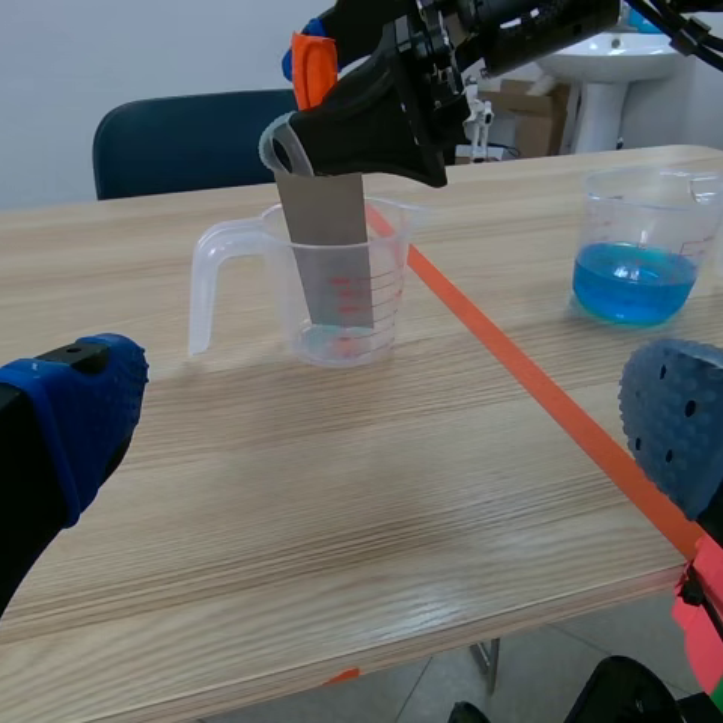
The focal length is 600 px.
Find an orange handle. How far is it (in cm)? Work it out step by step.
Pixel: (312, 64)
Opposite edges: (291, 72), (336, 70)
Size in pixels = sqrt((336 - 291)^2 + (72 - 70)^2) = 45 px
True size ≈ 2.5 cm
Depth = focal length * true size / size in pixels = 600 * 2.5 / 45 = 33.3 cm
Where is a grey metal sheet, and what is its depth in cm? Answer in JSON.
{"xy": [323, 249], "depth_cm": 30.4}
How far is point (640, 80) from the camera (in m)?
2.266
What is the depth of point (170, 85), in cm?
126.7
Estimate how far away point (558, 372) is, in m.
0.363
